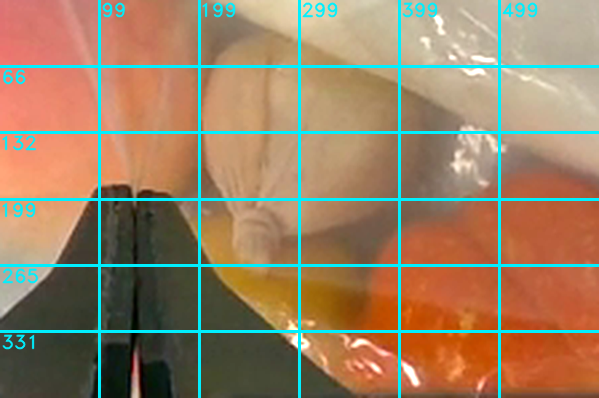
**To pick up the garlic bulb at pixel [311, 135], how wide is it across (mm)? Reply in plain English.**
That'd be about 42 millimetres.

